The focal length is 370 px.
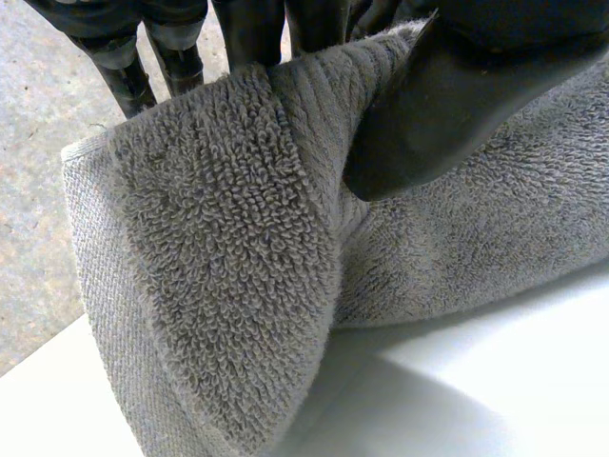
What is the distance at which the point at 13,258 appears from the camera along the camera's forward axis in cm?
54.3

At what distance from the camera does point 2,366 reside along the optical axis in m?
0.54

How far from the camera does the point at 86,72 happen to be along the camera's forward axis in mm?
582

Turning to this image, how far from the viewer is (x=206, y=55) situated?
2.242 feet

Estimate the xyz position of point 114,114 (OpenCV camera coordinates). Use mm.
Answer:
(-312, -191, 607)

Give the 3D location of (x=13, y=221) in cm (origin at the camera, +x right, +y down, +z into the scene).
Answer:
(-42.7, -1.5, 54.1)

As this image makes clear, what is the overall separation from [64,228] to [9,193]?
0.08m

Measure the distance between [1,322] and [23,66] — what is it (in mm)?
374

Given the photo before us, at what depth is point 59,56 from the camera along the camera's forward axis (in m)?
0.56

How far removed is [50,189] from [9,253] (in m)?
0.11

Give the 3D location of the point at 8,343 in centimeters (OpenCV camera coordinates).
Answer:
(-43.7, 16.4, 54.4)

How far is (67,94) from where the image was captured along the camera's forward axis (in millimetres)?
570

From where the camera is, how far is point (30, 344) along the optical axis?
55.8 centimetres

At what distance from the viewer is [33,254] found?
556 mm

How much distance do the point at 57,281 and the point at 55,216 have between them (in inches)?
3.95

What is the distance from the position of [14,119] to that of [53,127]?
0.05 meters

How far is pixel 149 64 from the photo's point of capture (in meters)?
0.63
